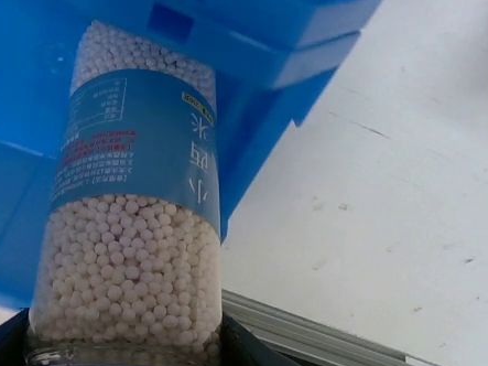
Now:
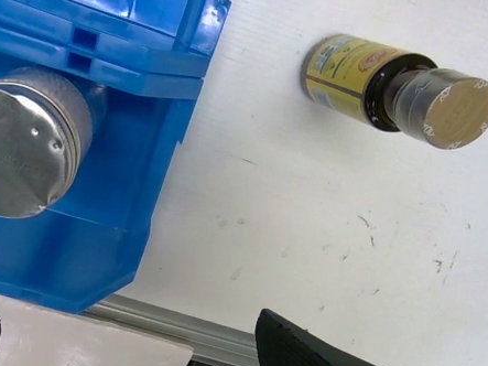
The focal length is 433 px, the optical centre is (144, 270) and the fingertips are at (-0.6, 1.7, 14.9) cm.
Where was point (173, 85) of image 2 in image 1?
[319, 55]
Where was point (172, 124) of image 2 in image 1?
[290, 97]
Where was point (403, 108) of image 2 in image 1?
out of view
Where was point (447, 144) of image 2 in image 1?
out of view
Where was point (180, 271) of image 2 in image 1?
[251, 255]
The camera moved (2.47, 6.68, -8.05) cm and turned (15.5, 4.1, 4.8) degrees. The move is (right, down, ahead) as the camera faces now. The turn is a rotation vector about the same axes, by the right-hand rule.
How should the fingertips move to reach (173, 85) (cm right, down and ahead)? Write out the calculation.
Same point in image 1: (319, 55)
Lens distortion: small
Without the rotation = (319, 55) rotated by (-15.5, -4.1, -4.8) degrees = (258, 179)
Parallax in y = 179 - 85 = 94 px
Pixels from centre = 179 - 270 = -91 px
Depth = (focal length · move down - pixels from centre · move ahead) / parallax = (433 · 6.68 - (-91) · (-8.05)) / 94 = (2892.44 - 732.55) / 94 = 2159.89 / 94 = 23.0 cm
Right of the camera = (x - centre x) · depth / focal length = (173 - 144) · 23.0 / 433 = 1.5 cm
Down from the camera = (y - centre y) · depth / focal length = (85 - 270) · 23.0 / 433 = -9.8 cm
From the fingertips = (right, down, depth) - fingertips = (1.5, -9.8, 23.0) - (-0.6, 1.7, 14.9) = (2.1, -11.5, 8.1) cm
Between the fingers? no
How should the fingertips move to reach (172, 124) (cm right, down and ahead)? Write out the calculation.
Same point in image 1: (290, 97)
Lens distortion: small
Without the rotation = (290, 97) rotated by (-15.5, -4.1, -4.8) degrees = (239, 215)
Parallax in y = 215 - 124 = 91 px
Pixels from centre = 215 - 270 = -55 px
Depth = (focal length · move down - pixels from centre · move ahead) / parallax = (433 · 6.68 - (-55) · (-8.05)) / 91 = (2892.44 - 442.75) / 91 = 2449.69 / 91 = 26.9 cm
Right of the camera = (x - centre x) · depth / focal length = (172 - 144) · 26.9 / 433 = 1.7 cm
Down from the camera = (y - centre y) · depth / focal length = (124 - 270) · 26.9 / 433 = -9.1 cm
From the fingertips = (right, down, depth) - fingertips = (1.7, -9.1, 26.9) - (-0.6, 1.7, 14.9) = (2.3, -10.8, 12.0) cm
Between the fingers? no
